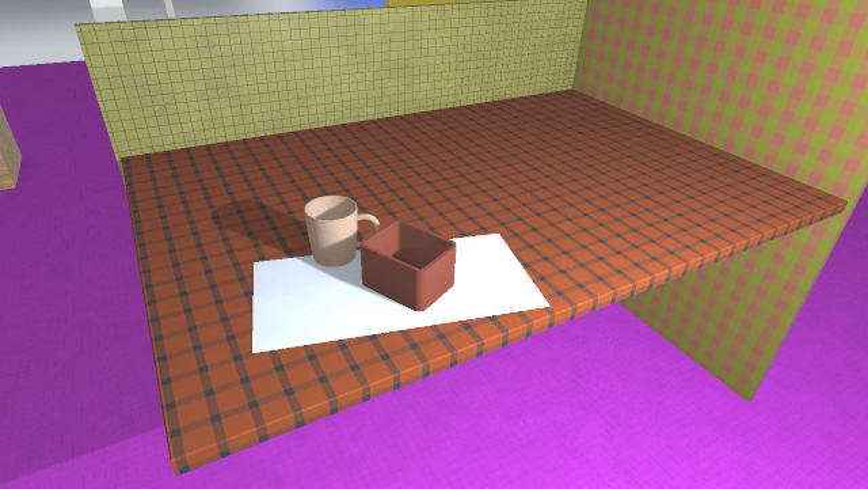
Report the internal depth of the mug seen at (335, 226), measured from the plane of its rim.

3.4 inches

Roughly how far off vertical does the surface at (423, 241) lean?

1°

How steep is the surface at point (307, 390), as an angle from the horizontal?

0°

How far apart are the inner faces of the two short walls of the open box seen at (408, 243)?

4.4 inches

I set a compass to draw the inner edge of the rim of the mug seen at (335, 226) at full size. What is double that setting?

3.2 inches

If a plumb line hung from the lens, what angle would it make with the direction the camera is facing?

57°

